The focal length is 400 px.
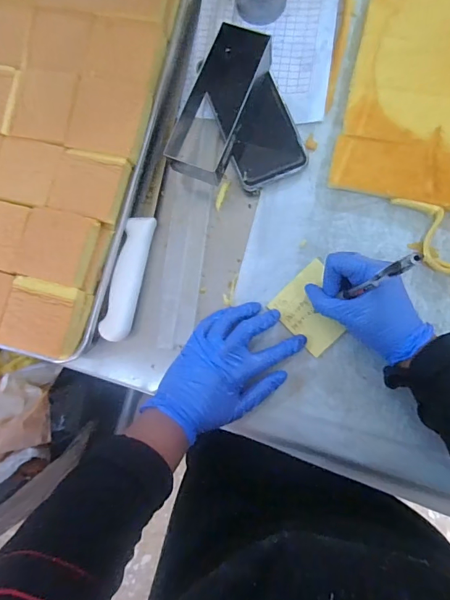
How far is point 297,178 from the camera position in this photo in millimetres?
436

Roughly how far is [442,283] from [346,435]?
18.6cm

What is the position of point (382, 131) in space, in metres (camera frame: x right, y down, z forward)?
(0.166, -0.178, 0.409)

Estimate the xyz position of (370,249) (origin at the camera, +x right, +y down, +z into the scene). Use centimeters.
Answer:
(15.7, -5.5, 42.8)

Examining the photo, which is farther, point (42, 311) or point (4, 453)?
point (4, 453)

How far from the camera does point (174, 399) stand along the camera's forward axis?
40.0 cm

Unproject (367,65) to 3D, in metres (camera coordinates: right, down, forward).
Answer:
(0.154, -0.253, 0.415)

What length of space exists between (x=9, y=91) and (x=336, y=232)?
0.396m

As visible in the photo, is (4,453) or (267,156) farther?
(4,453)

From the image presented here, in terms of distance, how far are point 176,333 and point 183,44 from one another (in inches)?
13.86

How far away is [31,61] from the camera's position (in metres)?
0.430

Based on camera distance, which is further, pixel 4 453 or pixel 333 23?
pixel 4 453

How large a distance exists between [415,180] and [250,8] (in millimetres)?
286

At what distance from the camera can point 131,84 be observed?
1.365ft

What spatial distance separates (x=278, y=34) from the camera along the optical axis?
0.463m

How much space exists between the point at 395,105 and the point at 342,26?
0.115m

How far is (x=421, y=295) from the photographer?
0.420 m

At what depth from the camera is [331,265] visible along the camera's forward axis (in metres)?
0.373

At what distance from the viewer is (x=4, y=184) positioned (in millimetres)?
420

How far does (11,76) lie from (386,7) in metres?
0.419

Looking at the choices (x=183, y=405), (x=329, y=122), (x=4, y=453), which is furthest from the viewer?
(x=4, y=453)

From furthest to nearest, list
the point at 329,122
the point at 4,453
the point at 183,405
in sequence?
the point at 4,453 > the point at 329,122 > the point at 183,405

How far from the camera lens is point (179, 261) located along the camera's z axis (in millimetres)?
456
